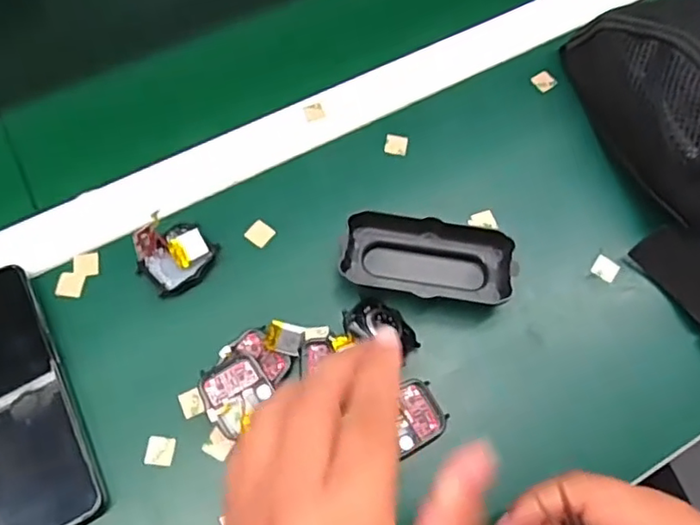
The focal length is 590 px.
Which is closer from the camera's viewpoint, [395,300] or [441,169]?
[395,300]

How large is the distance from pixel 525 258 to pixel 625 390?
111mm

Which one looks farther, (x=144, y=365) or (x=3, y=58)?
(x=3, y=58)

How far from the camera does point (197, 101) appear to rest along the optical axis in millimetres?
494

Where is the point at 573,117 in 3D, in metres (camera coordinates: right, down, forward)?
(0.172, -0.112, 0.448)

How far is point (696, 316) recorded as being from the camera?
1.250 ft

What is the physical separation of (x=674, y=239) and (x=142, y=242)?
0.347 metres

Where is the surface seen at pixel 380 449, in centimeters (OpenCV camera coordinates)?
(1.2, 7.2, 22.6)

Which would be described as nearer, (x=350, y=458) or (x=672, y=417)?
(x=350, y=458)

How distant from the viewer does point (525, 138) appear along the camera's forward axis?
0.436 metres

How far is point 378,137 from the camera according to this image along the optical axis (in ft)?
1.430

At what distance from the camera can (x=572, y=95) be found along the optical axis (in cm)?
45.3

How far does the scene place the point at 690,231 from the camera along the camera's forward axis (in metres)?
0.383

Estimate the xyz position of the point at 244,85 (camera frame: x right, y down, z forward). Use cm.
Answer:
(-8.8, -14.9, 50.2)

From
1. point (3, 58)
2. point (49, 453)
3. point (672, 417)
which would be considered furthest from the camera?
point (3, 58)

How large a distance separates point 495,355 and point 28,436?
28.6 centimetres

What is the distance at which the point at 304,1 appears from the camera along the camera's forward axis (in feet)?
1.584

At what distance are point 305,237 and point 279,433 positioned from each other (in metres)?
0.189

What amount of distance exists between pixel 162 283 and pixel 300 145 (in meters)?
0.138

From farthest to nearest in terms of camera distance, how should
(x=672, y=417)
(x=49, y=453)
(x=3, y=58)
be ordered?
1. (x=3, y=58)
2. (x=672, y=417)
3. (x=49, y=453)

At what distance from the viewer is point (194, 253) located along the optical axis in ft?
1.272

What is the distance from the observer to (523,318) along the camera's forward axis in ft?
1.288

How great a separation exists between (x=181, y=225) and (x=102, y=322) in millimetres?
78
